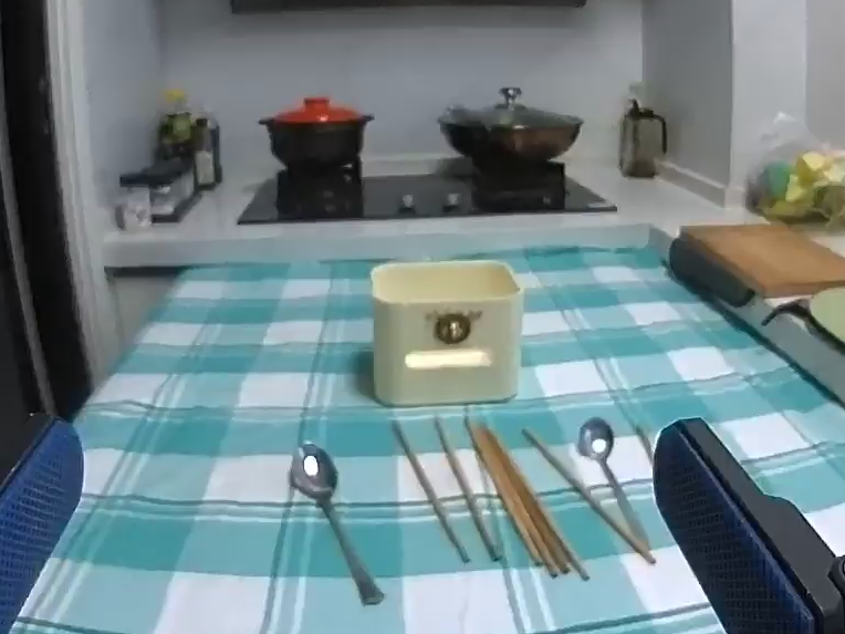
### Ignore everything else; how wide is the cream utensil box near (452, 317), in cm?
Close to 15.4 cm.

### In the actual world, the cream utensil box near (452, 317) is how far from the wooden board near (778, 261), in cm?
About 54.8 cm, straight-line.

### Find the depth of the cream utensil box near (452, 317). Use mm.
I'd estimate 696 mm.

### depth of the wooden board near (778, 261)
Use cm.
I'd estimate 87.2 cm.

